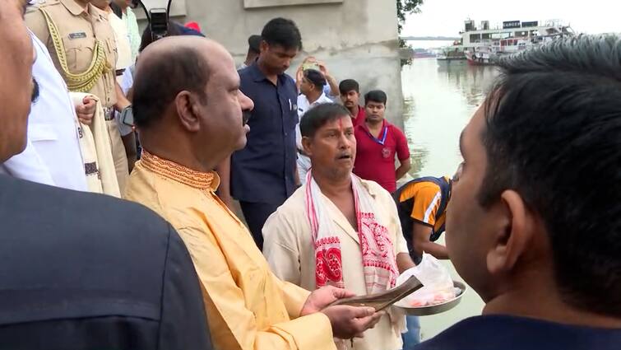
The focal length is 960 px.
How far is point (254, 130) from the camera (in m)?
4.402
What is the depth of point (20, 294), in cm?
167.9
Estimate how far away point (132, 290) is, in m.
1.716
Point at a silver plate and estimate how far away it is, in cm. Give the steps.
Position in the image: (434, 306)
Edges: (405, 313), (465, 291)
Size in the image = sqrt((465 - 405)**2 + (313 - 291)**2) = 64 px
Real size ~ 19.8 cm
Depth = focal length * real size / size in the image = 960 * 19.8 / 64 = 297.0 cm
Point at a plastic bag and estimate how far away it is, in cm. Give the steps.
Position in the image: (430, 283)
Edges: (404, 305), (446, 268)
Size in the image = sqrt((446 - 404)**2 + (305 - 268)**2) = 56 px
Real size ~ 18.3 cm
Depth = focal length * real size / size in the image = 960 * 18.3 / 56 = 313.7 cm
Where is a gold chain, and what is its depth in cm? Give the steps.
Position in the image: (85, 76)
Edges: (39, 8), (95, 82)
Size in the image = sqrt((95 - 39)**2 + (82 - 8)**2) = 93 px
Real size ~ 34.2 cm
Depth = focal length * real size / size in the image = 960 * 34.2 / 93 = 353.0 cm
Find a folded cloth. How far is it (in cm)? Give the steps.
Position in the image: (97, 151)
Edges: (85, 93), (106, 193)
Size in the image = sqrt((106 - 85)**2 + (193 - 93)**2) = 102 px
Real size ~ 32.3 cm
Depth = focal length * real size / size in the image = 960 * 32.3 / 102 = 304.0 cm
